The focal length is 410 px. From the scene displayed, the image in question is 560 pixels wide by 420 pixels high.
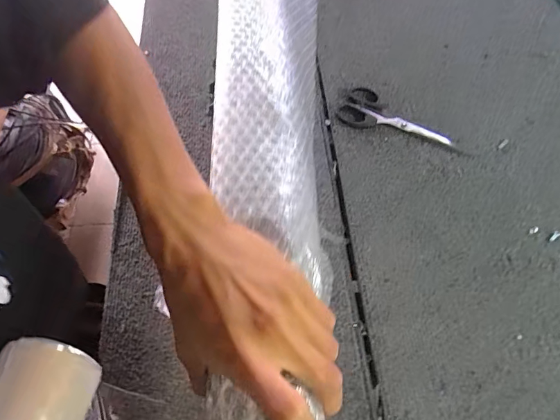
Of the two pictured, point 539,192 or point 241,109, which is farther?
point 539,192

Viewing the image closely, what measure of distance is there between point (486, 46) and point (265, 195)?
460 mm

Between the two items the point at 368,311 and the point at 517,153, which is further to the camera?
the point at 517,153

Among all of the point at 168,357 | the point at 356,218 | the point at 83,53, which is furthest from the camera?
the point at 356,218

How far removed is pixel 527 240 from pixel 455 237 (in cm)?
7.4

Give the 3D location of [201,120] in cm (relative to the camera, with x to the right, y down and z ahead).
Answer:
(-10.3, -11.7, 54.0)

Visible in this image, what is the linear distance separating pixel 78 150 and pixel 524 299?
1.553 metres

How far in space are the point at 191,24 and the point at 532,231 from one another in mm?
536

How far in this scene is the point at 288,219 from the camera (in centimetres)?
31.3

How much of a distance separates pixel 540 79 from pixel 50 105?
61.54 inches

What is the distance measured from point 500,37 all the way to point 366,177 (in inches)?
12.55

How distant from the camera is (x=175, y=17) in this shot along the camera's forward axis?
0.659m

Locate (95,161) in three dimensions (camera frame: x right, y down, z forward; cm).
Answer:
(-74.1, -19.4, 166.4)

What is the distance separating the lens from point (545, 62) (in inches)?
22.37

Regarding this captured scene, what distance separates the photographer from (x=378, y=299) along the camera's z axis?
16.32 inches

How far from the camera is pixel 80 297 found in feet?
1.247

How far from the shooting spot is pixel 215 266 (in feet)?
0.834

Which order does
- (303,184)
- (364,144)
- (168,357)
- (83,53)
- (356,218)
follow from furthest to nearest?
(364,144), (356,218), (168,357), (303,184), (83,53)

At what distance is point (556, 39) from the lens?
0.588m

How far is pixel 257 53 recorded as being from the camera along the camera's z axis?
1.324ft

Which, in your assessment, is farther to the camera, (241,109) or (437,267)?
(437,267)

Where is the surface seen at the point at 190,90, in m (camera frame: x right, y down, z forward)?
(-0.123, -0.166, 0.572)

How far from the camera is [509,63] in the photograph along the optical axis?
57.4 cm
